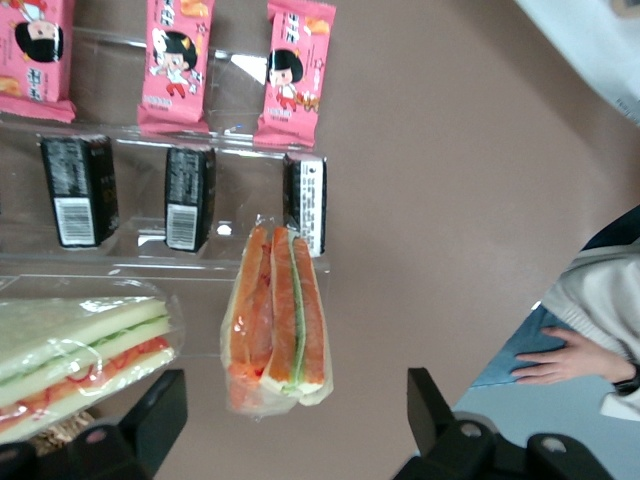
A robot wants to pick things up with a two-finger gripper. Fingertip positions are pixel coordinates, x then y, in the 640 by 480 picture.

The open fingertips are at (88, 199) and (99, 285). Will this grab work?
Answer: No

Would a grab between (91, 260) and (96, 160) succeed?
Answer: No

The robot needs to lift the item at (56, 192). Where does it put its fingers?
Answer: [[45, 206], [138, 195]]

